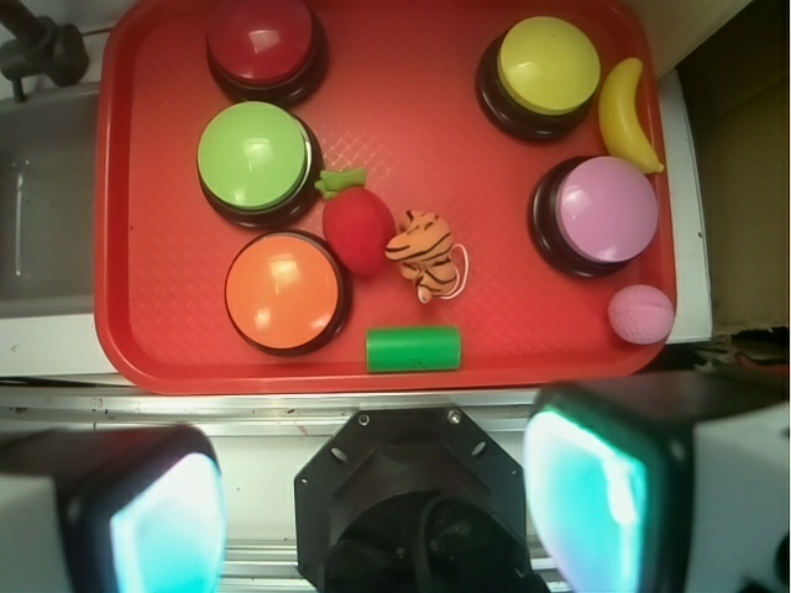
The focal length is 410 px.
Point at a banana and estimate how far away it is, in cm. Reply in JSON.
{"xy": [629, 114], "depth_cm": 28.0}
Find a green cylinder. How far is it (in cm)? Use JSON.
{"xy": [414, 350], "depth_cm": 27.8}
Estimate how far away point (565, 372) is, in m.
0.288
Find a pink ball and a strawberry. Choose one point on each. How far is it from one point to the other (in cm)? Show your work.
Pink ball: at (642, 315), depth ~ 27.2 cm
Strawberry: at (356, 225), depth ~ 26.4 cm
Offset across the image ~ 20.4 cm
Depth offset = 27.2 - 26.4 = 0.8 cm
Distance = sqrt(offset across the image**2 + depth offset**2) = sqrt(20.4**2 + 0.8**2) = 20.4 cm
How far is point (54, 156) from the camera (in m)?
0.312
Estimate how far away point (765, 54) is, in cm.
24.0
